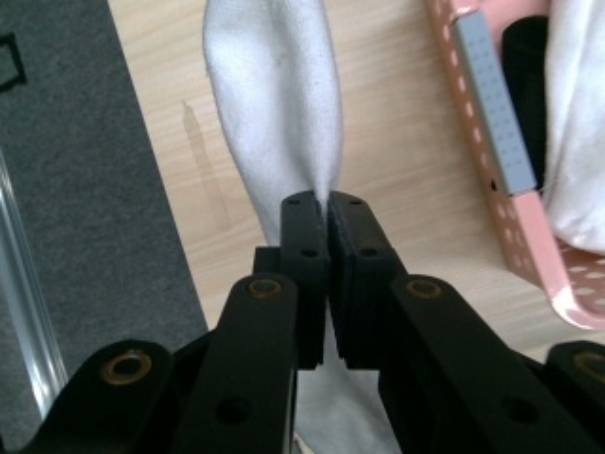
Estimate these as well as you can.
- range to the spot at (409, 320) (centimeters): 6.8
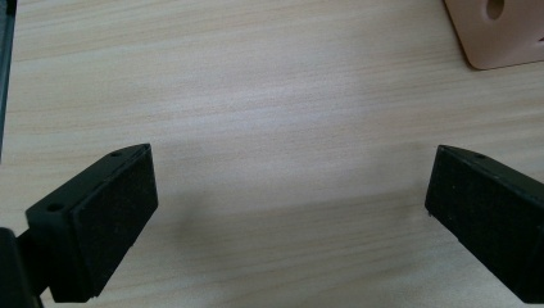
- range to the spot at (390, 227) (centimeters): 10.3
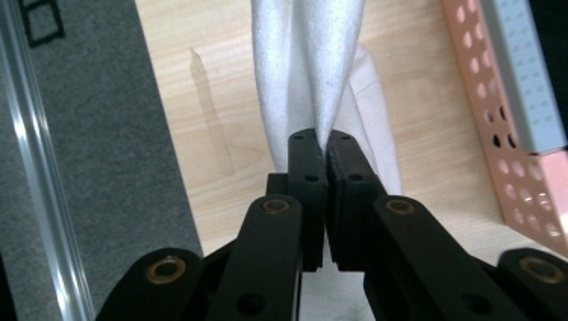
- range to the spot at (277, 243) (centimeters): 6.4
